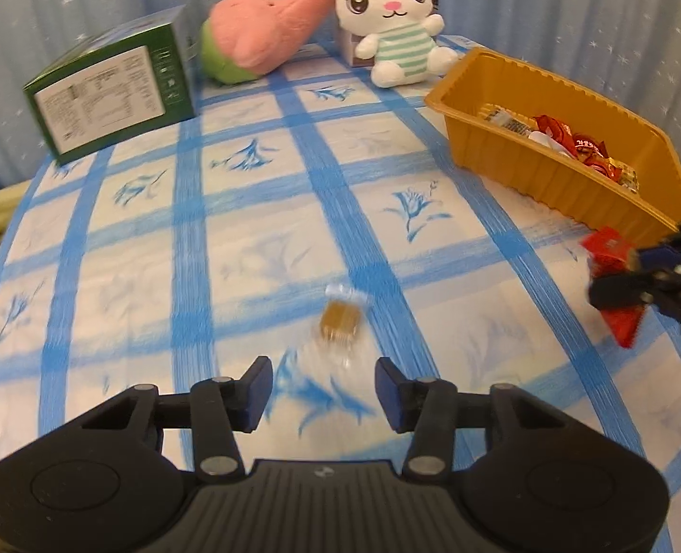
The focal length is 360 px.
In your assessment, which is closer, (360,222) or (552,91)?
(360,222)

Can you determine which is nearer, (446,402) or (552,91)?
(446,402)

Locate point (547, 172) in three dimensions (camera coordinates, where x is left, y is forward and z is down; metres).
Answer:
(-0.164, 0.238, -0.081)

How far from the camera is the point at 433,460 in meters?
0.062

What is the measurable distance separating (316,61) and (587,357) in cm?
52.2

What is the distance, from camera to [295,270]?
23.6cm

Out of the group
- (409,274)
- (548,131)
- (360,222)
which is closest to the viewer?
(409,274)

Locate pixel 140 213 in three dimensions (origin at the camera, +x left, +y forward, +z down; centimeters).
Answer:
(17.4, 27.2, -5.6)

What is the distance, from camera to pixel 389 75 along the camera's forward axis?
36.9 centimetres

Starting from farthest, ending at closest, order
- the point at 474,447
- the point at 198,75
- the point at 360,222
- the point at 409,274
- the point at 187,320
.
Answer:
1. the point at 198,75
2. the point at 360,222
3. the point at 409,274
4. the point at 187,320
5. the point at 474,447

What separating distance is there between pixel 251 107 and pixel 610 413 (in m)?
0.453

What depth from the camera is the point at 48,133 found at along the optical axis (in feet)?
0.978

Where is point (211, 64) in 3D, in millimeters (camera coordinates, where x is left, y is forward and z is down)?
(171, 394, -286)

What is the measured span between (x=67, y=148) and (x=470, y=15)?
785 mm

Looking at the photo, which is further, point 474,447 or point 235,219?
point 235,219

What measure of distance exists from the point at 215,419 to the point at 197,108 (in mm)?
427

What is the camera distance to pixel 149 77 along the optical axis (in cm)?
31.3

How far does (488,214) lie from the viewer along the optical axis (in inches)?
10.56

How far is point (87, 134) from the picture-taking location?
1.073 feet

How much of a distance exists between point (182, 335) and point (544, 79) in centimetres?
44.9

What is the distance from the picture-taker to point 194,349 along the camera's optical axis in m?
0.201

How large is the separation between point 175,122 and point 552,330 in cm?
43.6

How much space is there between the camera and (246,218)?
0.870ft
